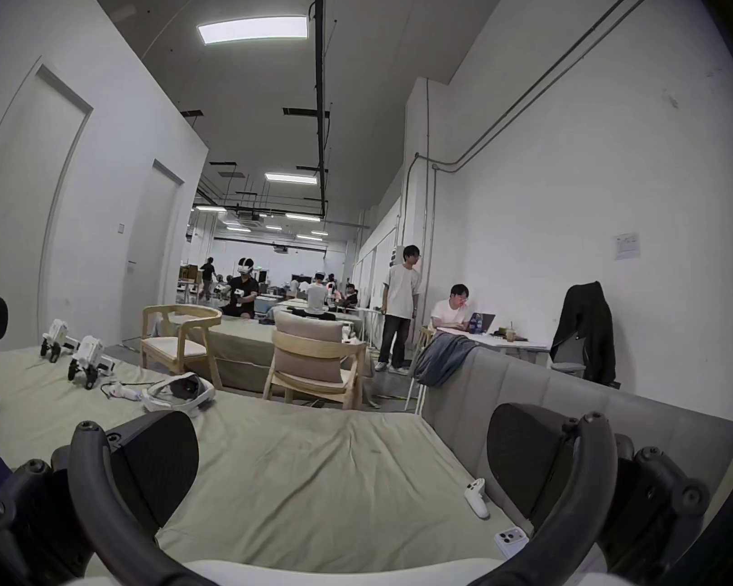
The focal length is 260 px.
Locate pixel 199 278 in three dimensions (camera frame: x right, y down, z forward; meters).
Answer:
(-4.388, -0.355, 5.835)

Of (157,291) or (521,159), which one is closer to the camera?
(521,159)

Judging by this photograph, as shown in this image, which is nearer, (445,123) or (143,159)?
(143,159)

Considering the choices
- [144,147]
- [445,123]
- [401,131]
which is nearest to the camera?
[144,147]

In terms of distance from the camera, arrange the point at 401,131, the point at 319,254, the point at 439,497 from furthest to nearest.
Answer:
1. the point at 319,254
2. the point at 401,131
3. the point at 439,497

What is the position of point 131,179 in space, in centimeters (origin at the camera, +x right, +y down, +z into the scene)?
(-253.5, -123.4, 181.3)

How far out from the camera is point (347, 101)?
4.75 meters

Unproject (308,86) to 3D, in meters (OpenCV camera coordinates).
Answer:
(-1.129, -4.398, 4.209)

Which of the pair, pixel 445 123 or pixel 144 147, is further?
pixel 445 123

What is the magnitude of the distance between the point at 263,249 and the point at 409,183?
16.399 feet

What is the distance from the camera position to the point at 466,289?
290.8 cm

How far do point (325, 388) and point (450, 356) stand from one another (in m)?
0.81

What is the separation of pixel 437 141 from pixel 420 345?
3.37 meters

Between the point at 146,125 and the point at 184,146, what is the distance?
0.94 m

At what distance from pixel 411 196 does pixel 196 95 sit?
223.13 inches

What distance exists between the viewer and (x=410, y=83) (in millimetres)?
4053

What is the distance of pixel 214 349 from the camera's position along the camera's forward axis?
1.89 meters

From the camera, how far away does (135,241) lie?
7.136 feet

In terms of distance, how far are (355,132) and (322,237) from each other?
130.12 inches

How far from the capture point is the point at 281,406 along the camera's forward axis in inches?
37.89

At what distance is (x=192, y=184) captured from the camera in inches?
123.99

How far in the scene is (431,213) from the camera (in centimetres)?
384.0

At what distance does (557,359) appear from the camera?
4.799ft
